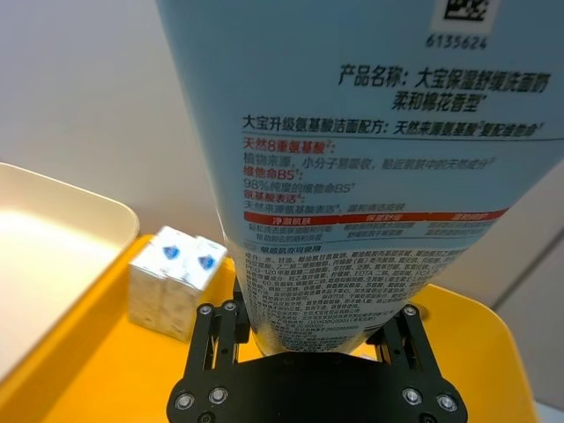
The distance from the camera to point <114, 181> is 15.7 in.
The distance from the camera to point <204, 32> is 1.8 in.
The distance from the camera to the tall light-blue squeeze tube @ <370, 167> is 2.3 in.
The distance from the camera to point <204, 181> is 14.2 in.
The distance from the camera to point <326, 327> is 4.2 in.
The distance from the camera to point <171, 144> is 13.6 in.
